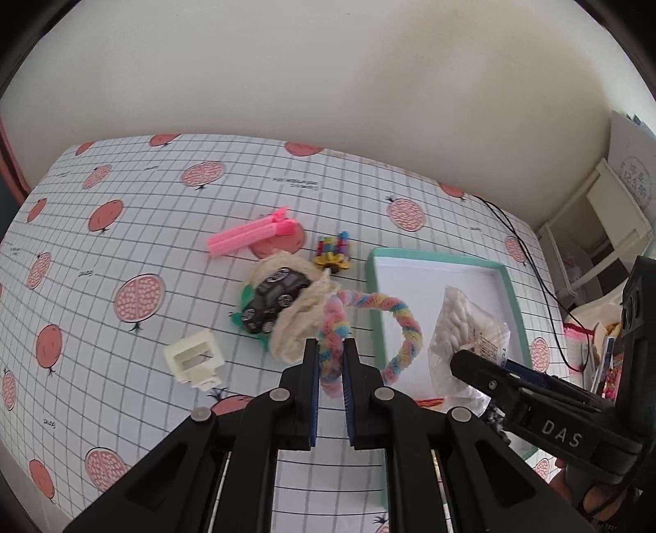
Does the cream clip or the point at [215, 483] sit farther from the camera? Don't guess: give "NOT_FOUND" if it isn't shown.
cream clip
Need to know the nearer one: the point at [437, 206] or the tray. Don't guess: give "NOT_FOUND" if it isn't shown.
tray
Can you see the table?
Yes
